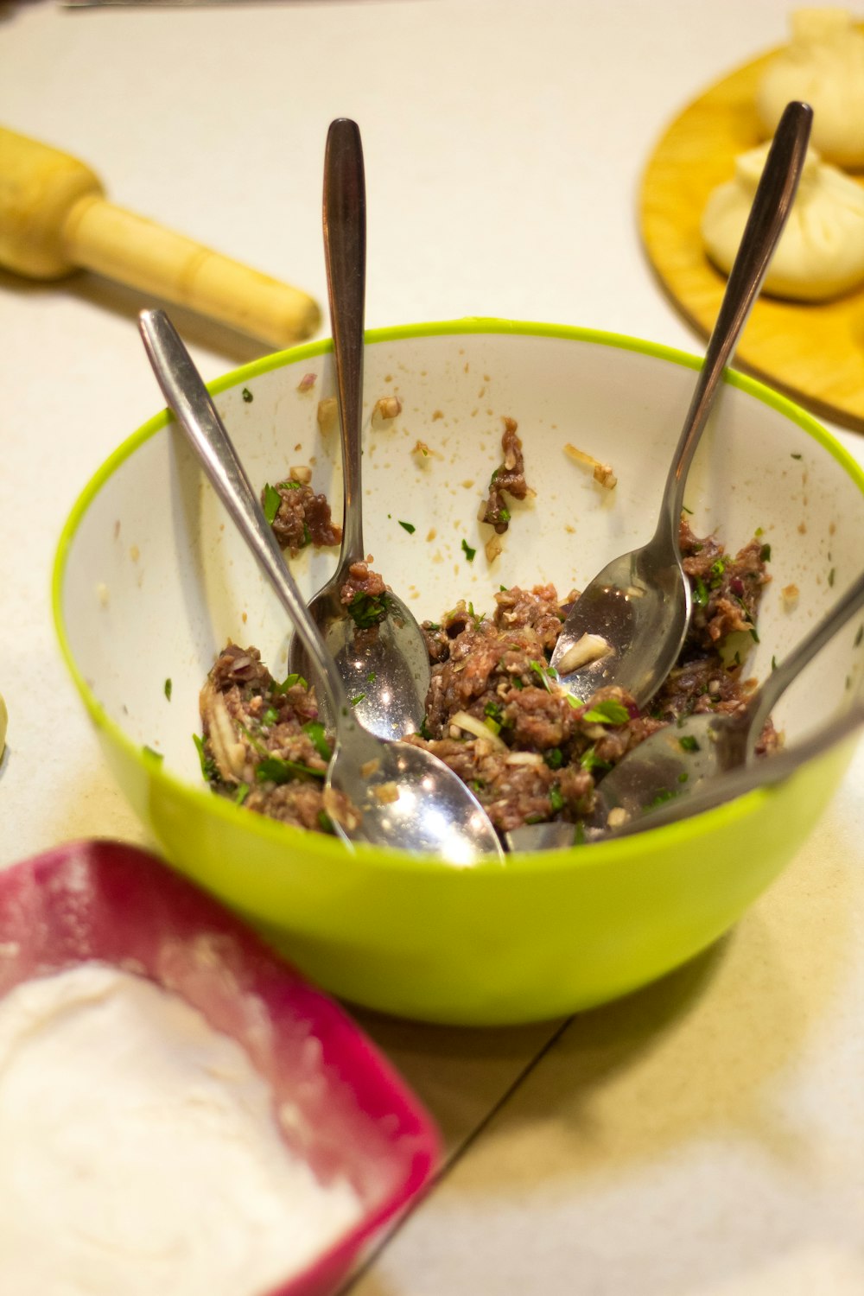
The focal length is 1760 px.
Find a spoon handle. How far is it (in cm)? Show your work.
Position in the image: (346, 308)
Opposite edges: (342, 117), (354, 560)
Size in pixels = √((354 - 342)² + (560 - 117)²) = 443 px
True size ≈ 12.3 cm
Depth = focal length × true size / size in pixels = 1760 × 12.3 / 443 = 48.9 cm
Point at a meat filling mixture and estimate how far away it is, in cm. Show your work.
Position in the image: (488, 699)
Opposite edges: (201, 757), (749, 644)
Size in pixels = √((749 - 201)² + (757 - 644)²) = 560 px
True size ≈ 15.4 cm
Depth = focal length × true size / size in pixels = 1760 × 15.4 / 560 = 48.4 cm
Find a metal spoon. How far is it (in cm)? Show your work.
Position in the image: (398, 637)
Opposite edges: (336, 123), (383, 735)
Size in pixels = √((383 - 336)² + (735 - 123)²) = 614 px
True size ≈ 17.6 cm
Depth = focal length × true size / size in pixels = 1760 × 17.6 / 614 = 50.4 cm
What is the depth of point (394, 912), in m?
0.382
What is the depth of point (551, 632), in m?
0.514
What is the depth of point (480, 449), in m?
0.528
